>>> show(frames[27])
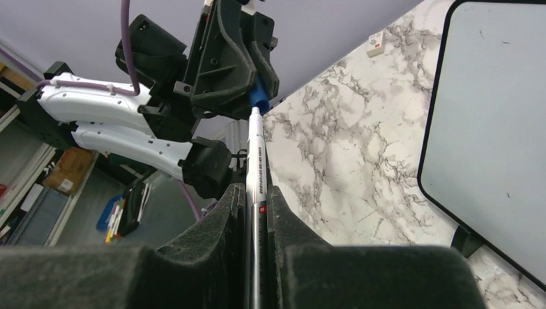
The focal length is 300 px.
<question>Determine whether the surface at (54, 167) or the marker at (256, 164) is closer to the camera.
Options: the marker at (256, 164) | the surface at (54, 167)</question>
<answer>the marker at (256, 164)</answer>
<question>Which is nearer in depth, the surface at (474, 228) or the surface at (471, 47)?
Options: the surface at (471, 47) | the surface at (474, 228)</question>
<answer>the surface at (471, 47)</answer>
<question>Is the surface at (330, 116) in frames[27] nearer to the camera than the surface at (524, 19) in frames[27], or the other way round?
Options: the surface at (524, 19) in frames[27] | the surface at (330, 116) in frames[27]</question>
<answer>the surface at (524, 19) in frames[27]</answer>
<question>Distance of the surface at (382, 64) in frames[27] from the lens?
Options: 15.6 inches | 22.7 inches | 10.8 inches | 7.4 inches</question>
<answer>22.7 inches</answer>
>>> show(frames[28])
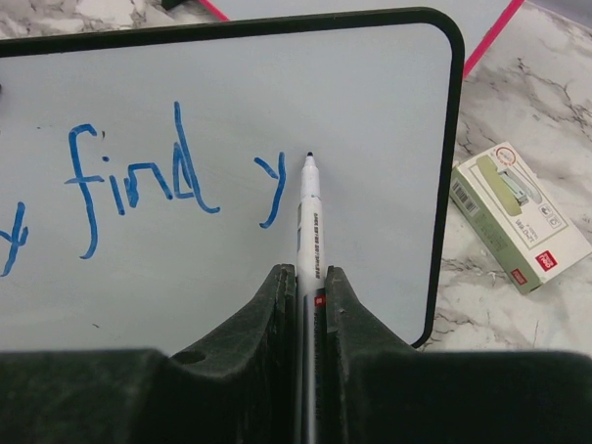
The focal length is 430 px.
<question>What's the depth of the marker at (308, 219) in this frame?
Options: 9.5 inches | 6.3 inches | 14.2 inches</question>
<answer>6.3 inches</answer>
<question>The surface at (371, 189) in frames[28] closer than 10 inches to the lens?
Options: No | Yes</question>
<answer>Yes</answer>
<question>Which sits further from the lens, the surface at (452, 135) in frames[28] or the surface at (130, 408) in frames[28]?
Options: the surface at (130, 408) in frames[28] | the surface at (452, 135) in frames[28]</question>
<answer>the surface at (452, 135) in frames[28]</answer>
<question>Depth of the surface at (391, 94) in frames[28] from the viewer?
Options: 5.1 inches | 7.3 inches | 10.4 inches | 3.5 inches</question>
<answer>7.3 inches</answer>
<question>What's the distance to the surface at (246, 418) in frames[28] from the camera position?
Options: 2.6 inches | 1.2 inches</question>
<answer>2.6 inches</answer>
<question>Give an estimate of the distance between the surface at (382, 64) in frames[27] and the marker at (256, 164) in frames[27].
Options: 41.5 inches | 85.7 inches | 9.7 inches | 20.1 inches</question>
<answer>20.1 inches</answer>
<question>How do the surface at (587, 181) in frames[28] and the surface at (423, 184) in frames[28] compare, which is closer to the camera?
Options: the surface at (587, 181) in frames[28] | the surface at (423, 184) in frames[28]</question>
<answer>the surface at (423, 184) in frames[28]</answer>
